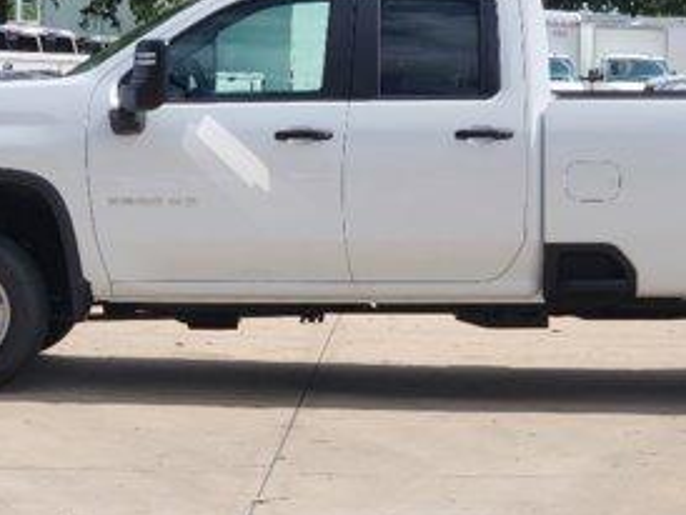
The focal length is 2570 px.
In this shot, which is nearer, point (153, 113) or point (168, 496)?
point (168, 496)

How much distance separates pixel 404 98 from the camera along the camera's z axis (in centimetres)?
1170

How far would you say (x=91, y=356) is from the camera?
13.6m

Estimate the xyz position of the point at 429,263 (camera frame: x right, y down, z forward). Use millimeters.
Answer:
(391, 28, 11643)

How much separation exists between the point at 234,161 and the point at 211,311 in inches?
30.9

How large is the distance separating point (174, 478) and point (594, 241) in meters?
2.70

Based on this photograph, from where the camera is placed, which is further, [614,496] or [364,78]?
[364,78]

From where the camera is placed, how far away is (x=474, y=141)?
38.0 ft

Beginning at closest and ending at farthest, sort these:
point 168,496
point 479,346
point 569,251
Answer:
point 168,496 → point 569,251 → point 479,346

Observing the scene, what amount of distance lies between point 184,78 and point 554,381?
8.47 feet

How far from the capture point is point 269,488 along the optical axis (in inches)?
376

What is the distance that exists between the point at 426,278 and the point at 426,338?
10.3 ft

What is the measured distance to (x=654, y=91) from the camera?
1169cm

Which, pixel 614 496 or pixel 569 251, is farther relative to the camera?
pixel 569 251

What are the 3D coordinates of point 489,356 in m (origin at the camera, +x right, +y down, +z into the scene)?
(0.80, 0.54, 13.97)

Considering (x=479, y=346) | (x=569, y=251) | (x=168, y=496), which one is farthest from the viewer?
(x=479, y=346)

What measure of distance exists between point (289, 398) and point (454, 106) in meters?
1.59

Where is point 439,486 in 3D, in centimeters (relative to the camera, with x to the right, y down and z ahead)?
(36, 86, 967)

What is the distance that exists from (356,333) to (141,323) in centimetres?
131

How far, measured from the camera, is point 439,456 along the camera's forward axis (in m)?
10.4

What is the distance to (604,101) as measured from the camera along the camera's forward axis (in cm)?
1164

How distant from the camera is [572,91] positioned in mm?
11813

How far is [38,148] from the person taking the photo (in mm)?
11686
